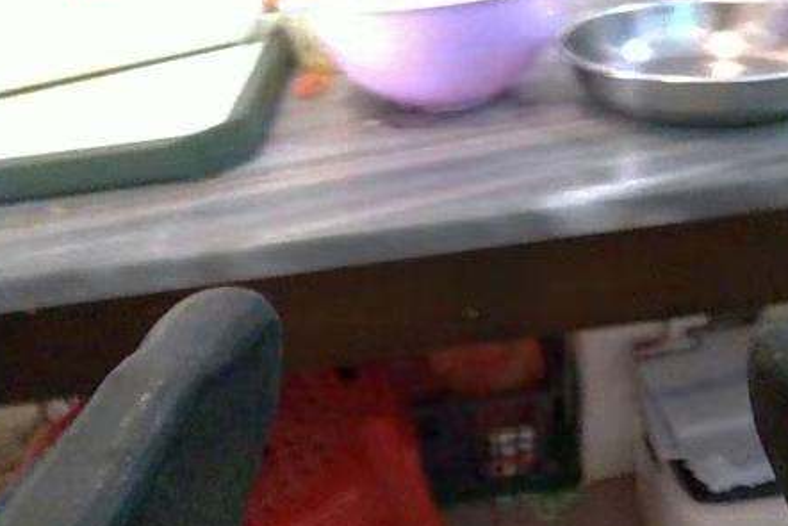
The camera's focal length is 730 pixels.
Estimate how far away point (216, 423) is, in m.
0.076
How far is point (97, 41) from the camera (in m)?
0.429
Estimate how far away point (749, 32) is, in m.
0.410
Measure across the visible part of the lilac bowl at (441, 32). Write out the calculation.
True span ≈ 12.5 cm
Edge pixels: (323, 43), (564, 21)
Apparent span = √((564 − 323)² + (43 − 21)²) = 242 px
